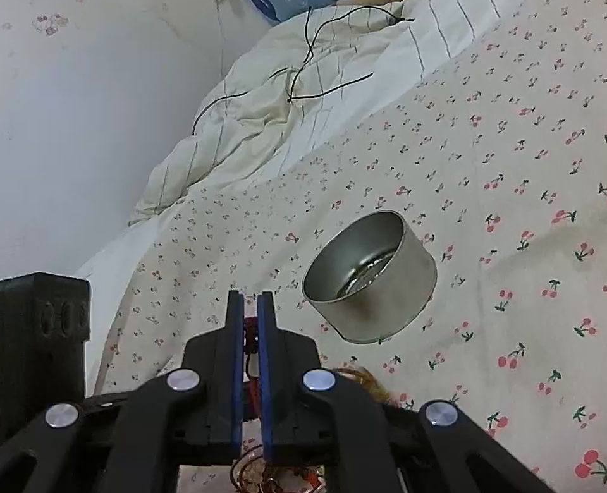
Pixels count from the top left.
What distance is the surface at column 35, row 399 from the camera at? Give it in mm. 137 mm from the camera.
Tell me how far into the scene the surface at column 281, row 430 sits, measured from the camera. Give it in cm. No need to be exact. 7 cm or so.
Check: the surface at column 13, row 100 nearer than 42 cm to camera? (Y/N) N
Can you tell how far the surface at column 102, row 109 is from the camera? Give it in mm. 992 mm or so.
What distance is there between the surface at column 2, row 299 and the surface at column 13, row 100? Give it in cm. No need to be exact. Around 104 cm, point to point.
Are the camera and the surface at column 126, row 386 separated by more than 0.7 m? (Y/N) N
